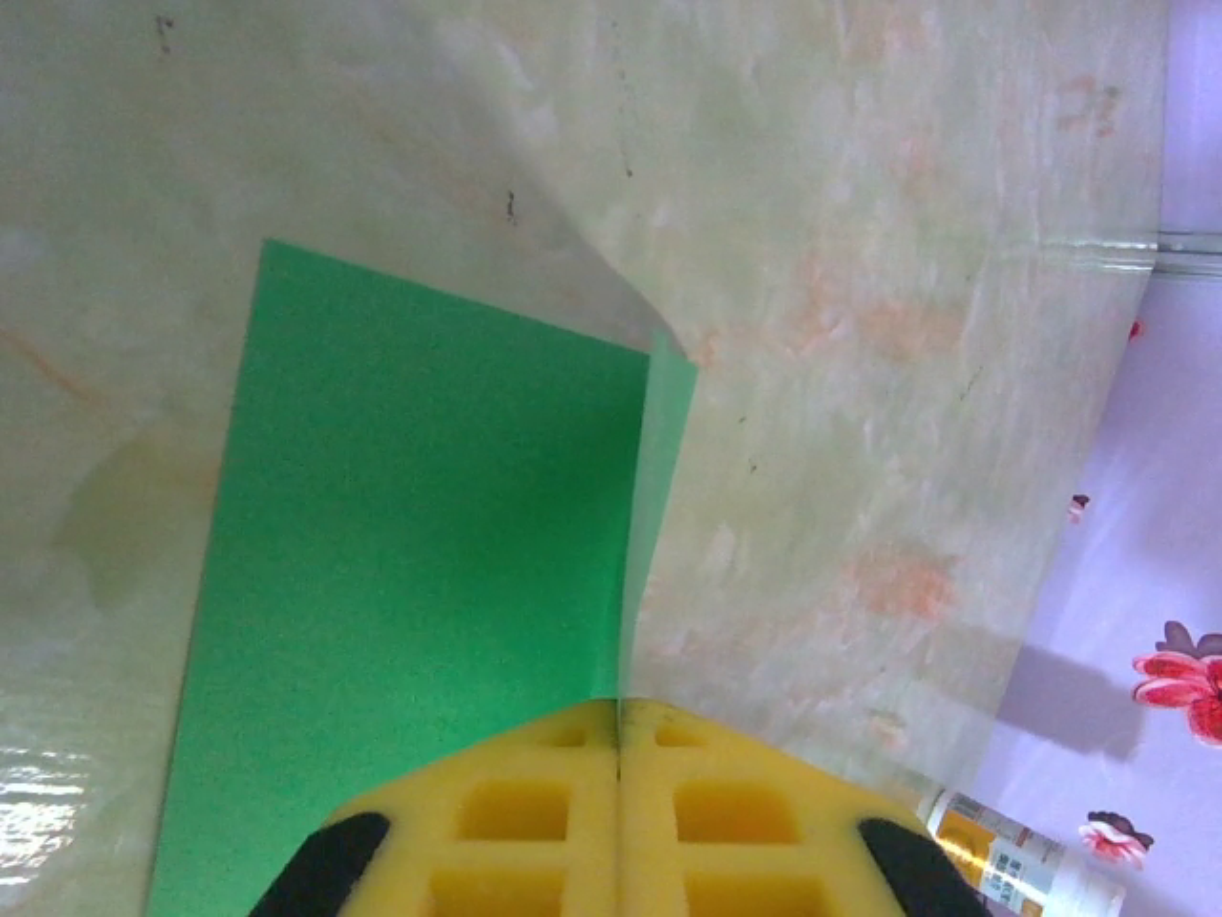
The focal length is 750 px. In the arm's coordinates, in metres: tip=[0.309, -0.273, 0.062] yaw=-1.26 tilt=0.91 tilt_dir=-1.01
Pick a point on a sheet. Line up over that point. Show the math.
Sheet: at (421, 574)
Going straight down, the gripper lands at: (400, 580)
Gap right in the picture: about 0.004 m
Gap up in the picture: about 0.000 m
Picture right, in the arm's axes = (cos(yaw), sin(yaw)) = (cos(-1.26), sin(-1.26)) = (0.306, -0.952)
Picture up, in the arm's axes = (-sin(yaw), cos(yaw)) = (0.952, 0.306)
Move = gap right * picture right + gap up * picture up = 0.004 * (0.306, -0.952) + 0.000 * (0.952, 0.306) = (0.001, -0.004) m
Target = tip + move = (0.309, -0.273) + (0.001, -0.004) = (0.310, -0.277) m
Length of the move = sqrt(0.001^2 + (-0.004)^2) = 0.004 m
Lined up before the move (within 0.02 m)? 0.004 < 0.02, so yes
